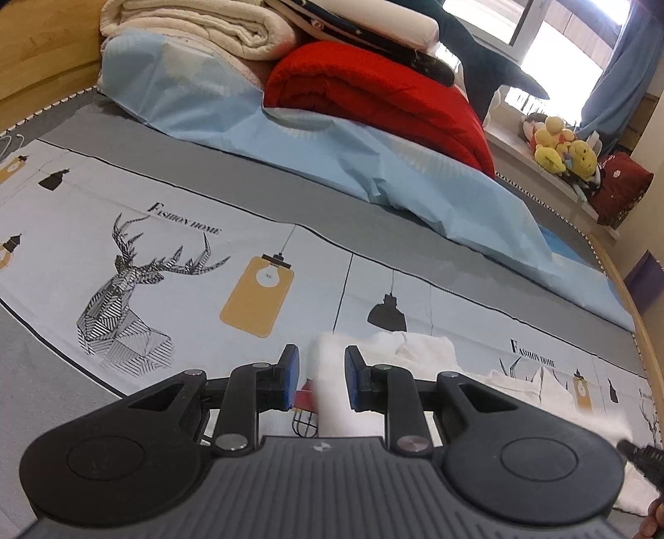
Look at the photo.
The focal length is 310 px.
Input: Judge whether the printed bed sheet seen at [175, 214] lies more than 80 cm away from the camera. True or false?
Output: False
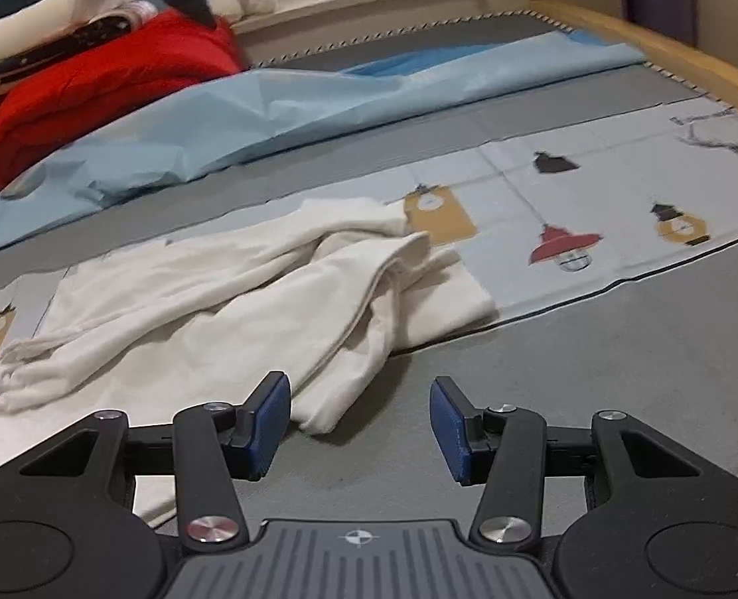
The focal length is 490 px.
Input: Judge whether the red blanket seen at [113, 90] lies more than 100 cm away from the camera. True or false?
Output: False
